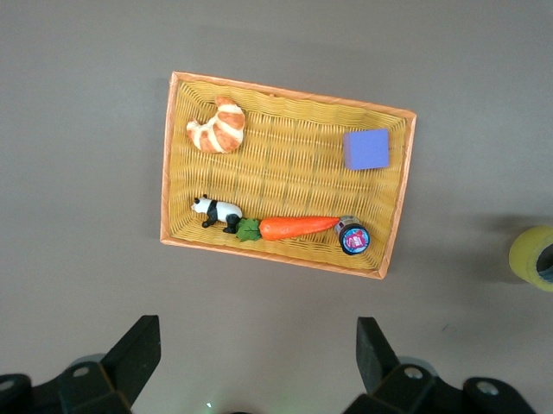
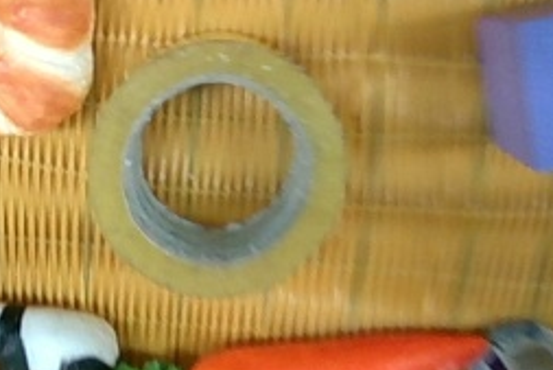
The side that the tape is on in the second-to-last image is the right.
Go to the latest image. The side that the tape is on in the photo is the left.
